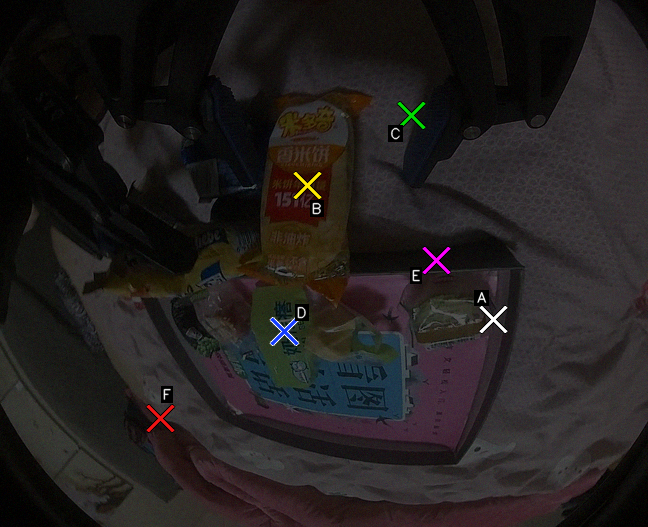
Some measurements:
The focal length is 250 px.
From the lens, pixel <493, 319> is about 0.12 m away.
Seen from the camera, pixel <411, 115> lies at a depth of 0.10 m.
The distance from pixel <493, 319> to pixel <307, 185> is 0.12 m.
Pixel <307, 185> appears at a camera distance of 0.10 m.
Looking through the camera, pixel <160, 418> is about 0.82 m away.
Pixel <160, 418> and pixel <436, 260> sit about 1.42 m from each other.
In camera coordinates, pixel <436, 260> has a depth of 0.10 m.
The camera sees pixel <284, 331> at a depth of 0.15 m.
